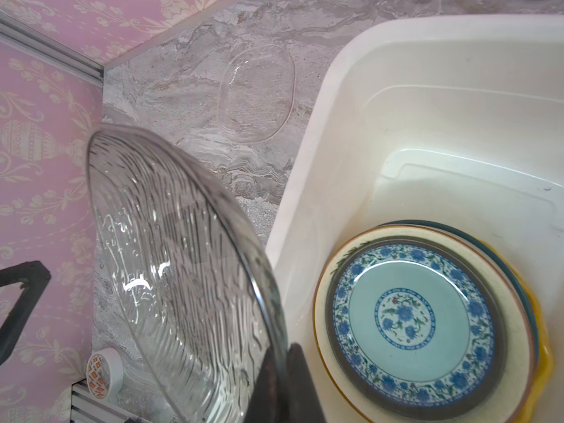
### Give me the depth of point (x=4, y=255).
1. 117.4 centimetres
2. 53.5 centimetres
2.

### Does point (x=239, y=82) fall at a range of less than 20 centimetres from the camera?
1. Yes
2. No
2.

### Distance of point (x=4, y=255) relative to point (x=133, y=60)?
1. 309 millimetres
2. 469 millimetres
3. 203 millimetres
2.

